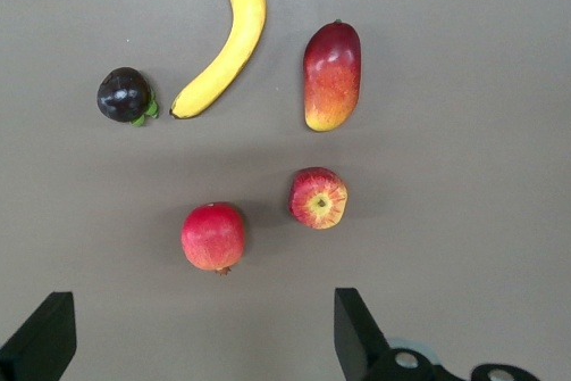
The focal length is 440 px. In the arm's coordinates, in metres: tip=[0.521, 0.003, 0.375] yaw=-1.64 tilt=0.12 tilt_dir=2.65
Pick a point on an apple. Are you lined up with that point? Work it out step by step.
Apple: pixel (318, 193)
Going straight down, the gripper lands at: (242, 122)
Error right in the image ~ 0.085 m
Error up in the image ~ -0.070 m
Image right, in the arm's axes = (cos(yaw), sin(yaw)) = (cos(-1.64), sin(-1.64)) = (-0.069, -0.998)
Image up, in the arm's axes = (-sin(yaw), cos(yaw)) = (0.998, -0.069)
Move = error right * image right + error up * image up = 0.085 * (-0.069, -0.998) + (-0.070) * (0.998, -0.069) = (-0.076, -0.080) m
New position = tip + move = (0.521, 0.003) + (-0.076, -0.080) = (0.445, -0.077) m
Length of the move = sqrt((-0.076)**2 + (-0.080)**2) = 0.110 m
Lined up (within 0.02 m)? 0.110 >= 0.02, so no
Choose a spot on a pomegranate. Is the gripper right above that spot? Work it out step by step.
Pomegranate: pixel (212, 231)
Going straight down, the gripper lands at: (242, 122)
Error right in the image ~ -0.032 m
Error up in the image ~ -0.114 m
Image right, in the arm's axes = (cos(yaw), sin(yaw)) = (cos(-1.64), sin(-1.64)) = (-0.069, -0.998)
Image up, in the arm's axes = (-sin(yaw), cos(yaw)) = (0.998, -0.069)
Move = error right * image right + error up * image up = -0.032 * (-0.069, -0.998) + (-0.114) * (0.998, -0.069) = (-0.112, 0.040) m
New position = tip + move = (0.521, 0.003) + (-0.112, 0.040) = (0.409, 0.043) m
Length of the move = sqrt((-0.112)**2 + 0.040**2) = 0.119 m
Lined up (within 0.02 m)? 0.119 >= 0.02, so no
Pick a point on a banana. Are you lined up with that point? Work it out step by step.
Banana: pixel (248, 0)
Going straight down, the gripper lands at: (242, 122)
Error right in the image ~ 0.008 m
Error up in the image ~ 0.140 m
Image right, in the arm's axes = (cos(yaw), sin(yaw)) = (cos(-1.64), sin(-1.64)) = (-0.069, -0.998)
Image up, in the arm's axes = (-sin(yaw), cos(yaw)) = (0.998, -0.069)
Move = error right * image right + error up * image up = 0.008 * (-0.069, -0.998) + 0.140 * (0.998, -0.069) = (0.139, -0.018) m
New position = tip + move = (0.521, 0.003) + (0.139, -0.018) = (0.660, -0.015) m
Length of the move = sqrt(0.139**2 + (-0.018)**2) = 0.140 m
Lined up (within 0.02 m)? 0.140 >= 0.02, so no
